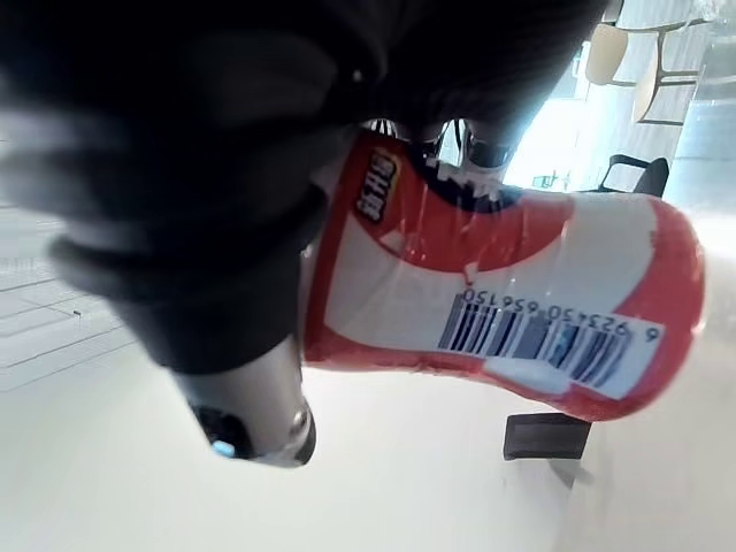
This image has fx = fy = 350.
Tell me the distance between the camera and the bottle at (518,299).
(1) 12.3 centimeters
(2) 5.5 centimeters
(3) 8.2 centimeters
3
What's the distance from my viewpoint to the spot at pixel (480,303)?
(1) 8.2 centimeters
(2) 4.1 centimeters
1
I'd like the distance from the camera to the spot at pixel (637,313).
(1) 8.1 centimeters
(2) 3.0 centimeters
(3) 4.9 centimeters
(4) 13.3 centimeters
1
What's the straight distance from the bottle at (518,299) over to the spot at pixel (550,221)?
2.1 centimeters
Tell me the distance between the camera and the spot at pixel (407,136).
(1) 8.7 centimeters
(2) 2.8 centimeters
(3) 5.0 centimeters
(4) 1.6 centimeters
1
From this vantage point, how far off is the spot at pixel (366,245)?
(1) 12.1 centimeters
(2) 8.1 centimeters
2
